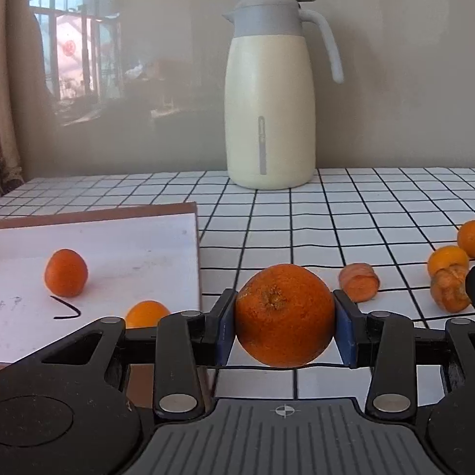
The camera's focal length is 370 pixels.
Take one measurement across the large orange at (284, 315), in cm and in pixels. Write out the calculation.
Physical span: about 3.9 cm
Endpoints: (284, 264), (284, 367)
Span in the image = 367 - 264 = 103 px
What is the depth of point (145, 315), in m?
0.207
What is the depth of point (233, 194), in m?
0.502
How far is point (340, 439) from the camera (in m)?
0.052
